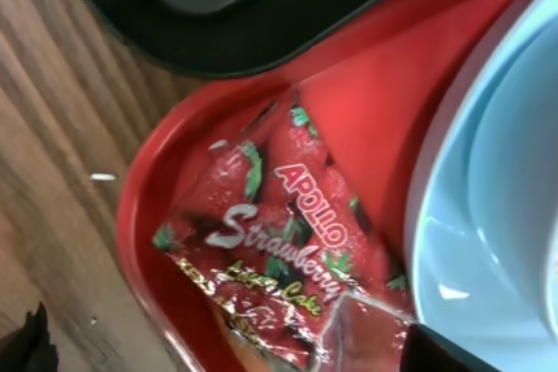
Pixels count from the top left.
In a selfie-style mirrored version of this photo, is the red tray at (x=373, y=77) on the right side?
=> no
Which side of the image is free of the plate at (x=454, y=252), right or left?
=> left
